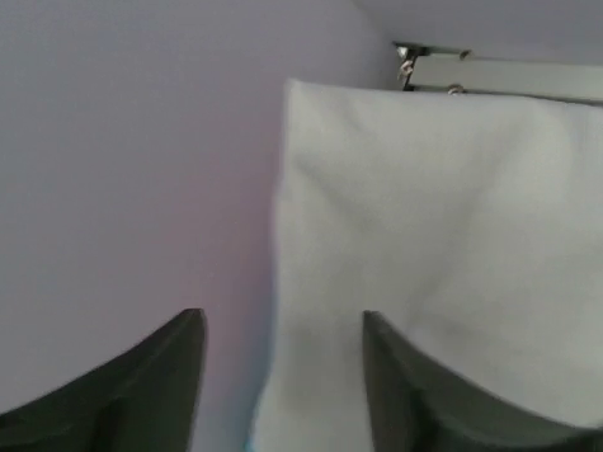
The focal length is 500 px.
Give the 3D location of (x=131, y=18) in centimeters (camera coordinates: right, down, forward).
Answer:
(-7.4, -9.0, 21.7)

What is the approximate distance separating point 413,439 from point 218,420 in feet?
0.938

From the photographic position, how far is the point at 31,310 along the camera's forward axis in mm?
218

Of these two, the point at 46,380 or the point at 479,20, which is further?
the point at 479,20

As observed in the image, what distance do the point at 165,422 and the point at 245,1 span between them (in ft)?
0.729

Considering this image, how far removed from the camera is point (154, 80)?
0.763 ft

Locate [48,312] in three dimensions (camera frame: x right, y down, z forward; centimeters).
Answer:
(-11.5, 4.0, 22.5)

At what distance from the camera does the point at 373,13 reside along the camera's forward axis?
1.084 feet

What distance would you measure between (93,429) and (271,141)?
24.4cm

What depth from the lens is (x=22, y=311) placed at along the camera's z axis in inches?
8.48

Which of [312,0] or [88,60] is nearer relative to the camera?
[88,60]

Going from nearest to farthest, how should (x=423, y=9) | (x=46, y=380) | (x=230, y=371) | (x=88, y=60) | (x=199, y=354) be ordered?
(x=199, y=354)
(x=88, y=60)
(x=46, y=380)
(x=423, y=9)
(x=230, y=371)

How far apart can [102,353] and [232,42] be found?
173mm

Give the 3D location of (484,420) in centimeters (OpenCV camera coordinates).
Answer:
(2.6, 2.7, 6.8)

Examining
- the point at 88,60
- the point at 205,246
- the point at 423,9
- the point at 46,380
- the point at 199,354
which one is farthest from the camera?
the point at 423,9

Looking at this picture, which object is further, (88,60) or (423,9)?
(423,9)

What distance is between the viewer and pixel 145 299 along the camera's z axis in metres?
0.262

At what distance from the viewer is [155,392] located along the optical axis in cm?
9.3

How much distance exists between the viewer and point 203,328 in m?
0.139

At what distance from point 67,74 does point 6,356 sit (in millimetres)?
124

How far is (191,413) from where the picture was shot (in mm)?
122

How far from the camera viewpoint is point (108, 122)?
0.222 metres

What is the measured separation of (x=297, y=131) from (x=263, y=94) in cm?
3.4
